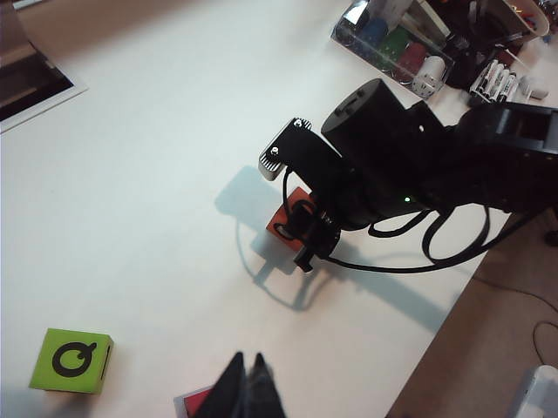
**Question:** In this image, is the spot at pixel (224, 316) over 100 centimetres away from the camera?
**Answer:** No

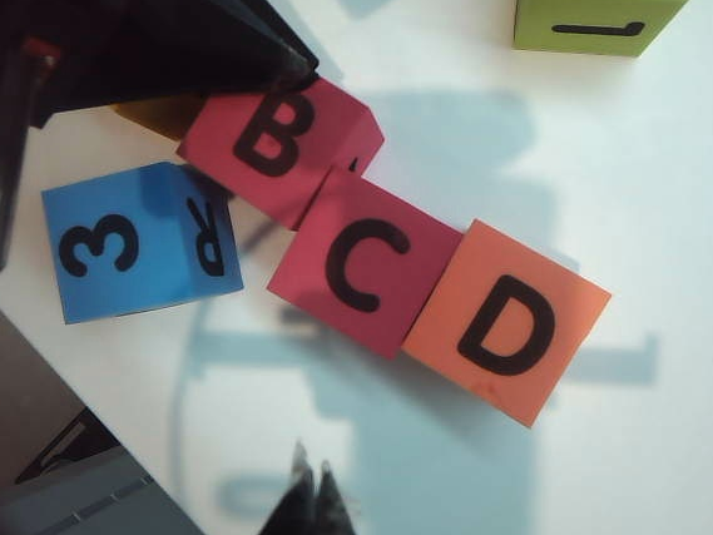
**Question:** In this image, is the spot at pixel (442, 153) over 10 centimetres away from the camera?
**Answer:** Yes

